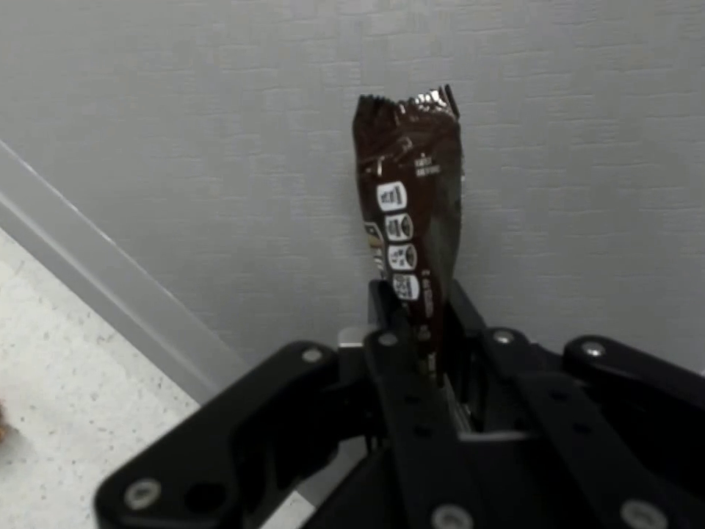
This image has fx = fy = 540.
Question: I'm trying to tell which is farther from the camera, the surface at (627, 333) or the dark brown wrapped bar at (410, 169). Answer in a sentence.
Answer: Comparing the surface at (627, 333) with the dark brown wrapped bar at (410, 169), the object at greater depth is the surface at (627, 333).

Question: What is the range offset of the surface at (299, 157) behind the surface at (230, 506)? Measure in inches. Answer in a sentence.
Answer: The surface at (299, 157) is more remote from the camera than the surface at (230, 506) by 5.1 inches.

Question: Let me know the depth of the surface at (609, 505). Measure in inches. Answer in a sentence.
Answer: In camera coordinates, the surface at (609, 505) has a depth of 2.9 inches.

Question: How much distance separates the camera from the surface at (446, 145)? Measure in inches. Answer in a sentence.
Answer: The surface at (446, 145) has a depth from the camera of 5.4 inches.

